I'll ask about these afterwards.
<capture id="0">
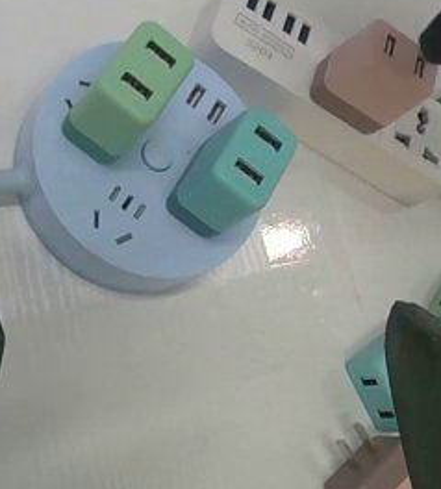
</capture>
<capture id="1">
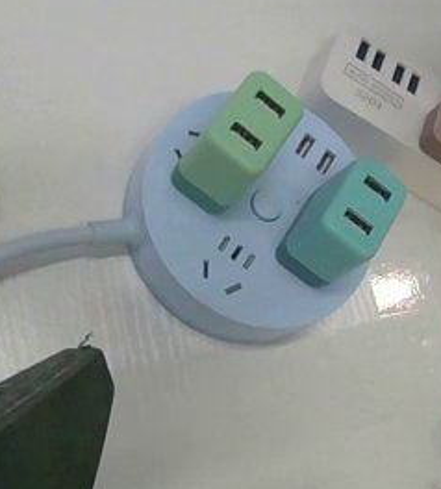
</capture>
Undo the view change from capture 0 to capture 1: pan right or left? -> Right
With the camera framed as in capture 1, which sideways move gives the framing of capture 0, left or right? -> Right
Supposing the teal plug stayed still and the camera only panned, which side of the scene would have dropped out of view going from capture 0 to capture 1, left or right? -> Right
